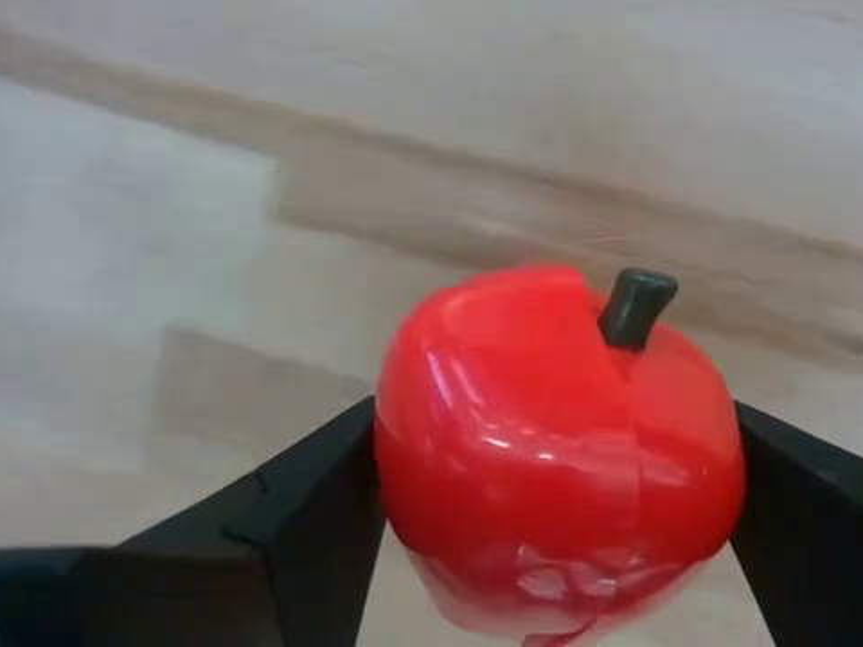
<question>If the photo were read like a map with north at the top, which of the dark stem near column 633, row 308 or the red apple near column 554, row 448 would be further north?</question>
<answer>the dark stem</answer>
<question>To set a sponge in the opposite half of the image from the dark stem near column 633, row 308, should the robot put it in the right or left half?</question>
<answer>left</answer>
